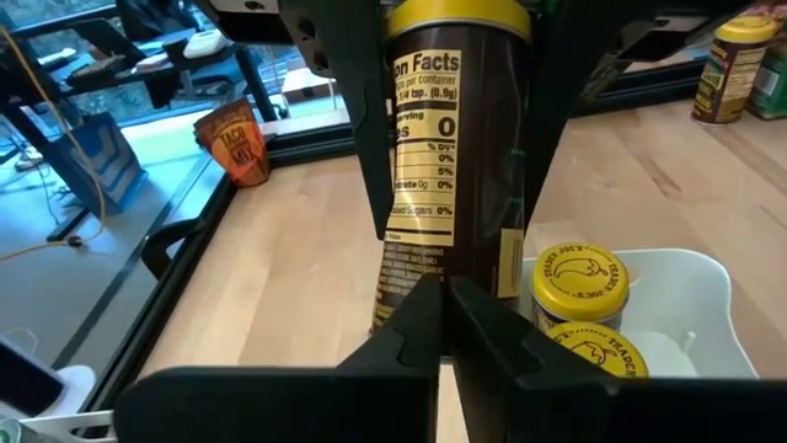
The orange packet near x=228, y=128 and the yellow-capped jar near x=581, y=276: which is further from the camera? Farther: the orange packet
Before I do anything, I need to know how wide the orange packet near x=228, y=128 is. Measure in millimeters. It's about 71 mm across.
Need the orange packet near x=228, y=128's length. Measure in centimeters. Somewhere around 11.3 cm.
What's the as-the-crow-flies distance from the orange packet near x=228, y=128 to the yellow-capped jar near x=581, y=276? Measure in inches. It comes to 19.1 in.
